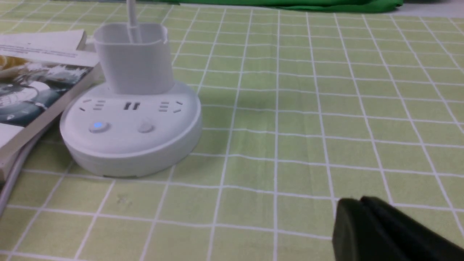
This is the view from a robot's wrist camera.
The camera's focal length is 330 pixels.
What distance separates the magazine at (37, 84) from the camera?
34.5 centimetres
